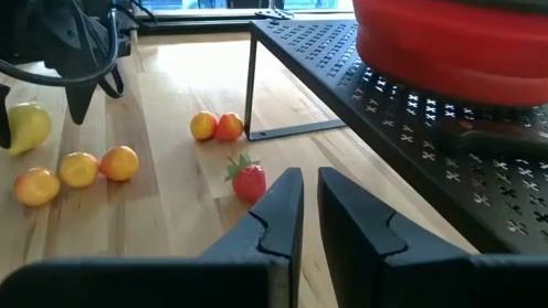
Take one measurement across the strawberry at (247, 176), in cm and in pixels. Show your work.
Physical size ≈ 3.0 cm
Endpoints: (233, 187), (261, 167)
Apparent size = √((261 − 233)² + (187 − 167)²) = 34 px
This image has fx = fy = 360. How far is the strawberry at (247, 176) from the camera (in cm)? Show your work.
Distance = focal length × physical size ÷ apparent size = 360 × 3.0 ÷ 34 = 31.8 cm
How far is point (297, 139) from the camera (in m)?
0.42
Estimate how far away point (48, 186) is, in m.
0.29
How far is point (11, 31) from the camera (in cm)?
29.2
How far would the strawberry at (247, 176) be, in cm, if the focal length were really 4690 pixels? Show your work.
Distance = focal length × physical size ÷ apparent size = 4690 × 3.0 ÷ 34 = 413.8 cm
